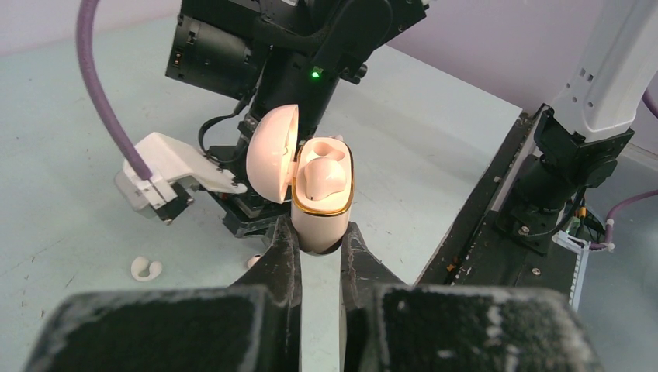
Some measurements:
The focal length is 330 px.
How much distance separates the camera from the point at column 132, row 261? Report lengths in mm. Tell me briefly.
334 millimeters from the camera.

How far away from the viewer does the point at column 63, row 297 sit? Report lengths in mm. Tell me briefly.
About 303 millimeters from the camera.

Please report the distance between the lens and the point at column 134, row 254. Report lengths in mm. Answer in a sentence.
It's roughly 340 millimeters from the lens.

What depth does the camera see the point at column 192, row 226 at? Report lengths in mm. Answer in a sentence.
The point at column 192, row 226 sits about 373 millimeters away.

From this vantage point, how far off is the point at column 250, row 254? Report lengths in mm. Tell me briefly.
361 millimeters from the camera.

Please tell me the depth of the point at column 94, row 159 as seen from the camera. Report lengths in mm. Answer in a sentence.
The camera is 415 millimeters from the point at column 94, row 159.

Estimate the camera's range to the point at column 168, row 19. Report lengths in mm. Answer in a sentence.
Its depth is about 693 millimeters.

